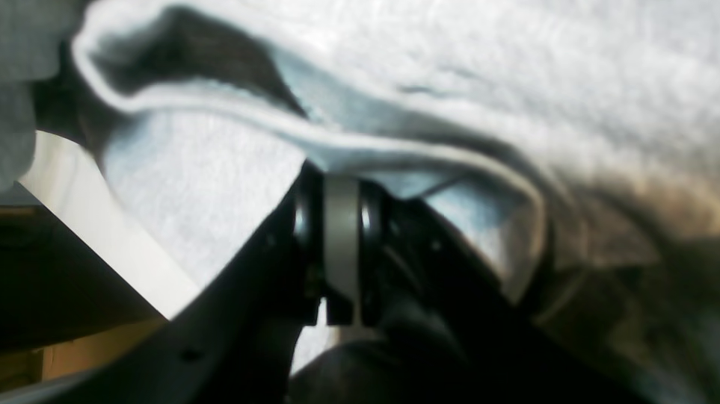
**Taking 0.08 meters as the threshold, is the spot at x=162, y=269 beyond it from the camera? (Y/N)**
Y

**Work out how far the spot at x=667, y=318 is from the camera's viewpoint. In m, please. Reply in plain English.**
The depth is 0.076 meters.

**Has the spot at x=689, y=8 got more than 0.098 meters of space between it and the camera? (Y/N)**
N

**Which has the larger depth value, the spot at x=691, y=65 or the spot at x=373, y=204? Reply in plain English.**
The spot at x=373, y=204, by depth.

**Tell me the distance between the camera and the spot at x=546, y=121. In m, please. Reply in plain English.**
Roughly 0.084 meters.

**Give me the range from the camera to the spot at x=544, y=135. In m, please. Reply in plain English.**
It's about 0.084 meters away.

